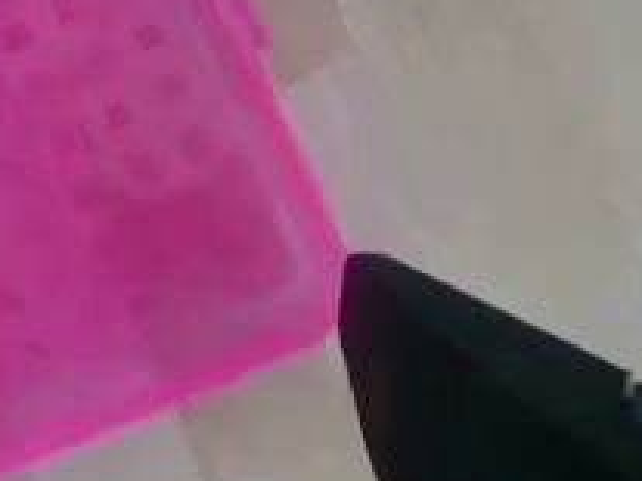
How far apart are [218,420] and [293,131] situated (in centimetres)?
8.6

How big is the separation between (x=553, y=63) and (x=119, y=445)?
168 mm

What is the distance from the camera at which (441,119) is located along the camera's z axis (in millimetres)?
307

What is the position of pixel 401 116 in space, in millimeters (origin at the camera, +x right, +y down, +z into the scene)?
(22, -37, 305)

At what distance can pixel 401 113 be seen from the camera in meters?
0.305

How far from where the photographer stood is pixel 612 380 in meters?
0.086

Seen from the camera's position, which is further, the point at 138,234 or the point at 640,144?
the point at 640,144

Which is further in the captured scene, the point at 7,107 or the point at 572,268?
the point at 572,268

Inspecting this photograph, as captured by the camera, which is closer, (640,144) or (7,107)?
(7,107)

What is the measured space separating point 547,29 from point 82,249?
0.494ft

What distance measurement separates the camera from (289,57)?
0.299 meters

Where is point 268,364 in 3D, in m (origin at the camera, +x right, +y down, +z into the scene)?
(-0.016, 0.035, 0.293)

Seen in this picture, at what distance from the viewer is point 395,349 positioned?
0.322ft

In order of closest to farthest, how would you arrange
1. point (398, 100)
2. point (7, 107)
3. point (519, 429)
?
point (519, 429) < point (7, 107) < point (398, 100)

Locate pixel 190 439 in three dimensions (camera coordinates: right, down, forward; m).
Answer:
(-0.038, 0.057, 0.293)

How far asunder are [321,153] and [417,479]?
0.209 meters

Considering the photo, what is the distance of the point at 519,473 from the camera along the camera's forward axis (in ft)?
0.267

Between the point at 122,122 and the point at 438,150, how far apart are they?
0.093 meters

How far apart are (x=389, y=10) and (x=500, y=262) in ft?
0.260

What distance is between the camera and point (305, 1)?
0.299 meters

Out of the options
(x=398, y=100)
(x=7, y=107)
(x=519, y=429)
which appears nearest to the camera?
(x=519, y=429)

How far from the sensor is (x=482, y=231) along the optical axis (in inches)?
12.17

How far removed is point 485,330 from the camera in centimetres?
9.3
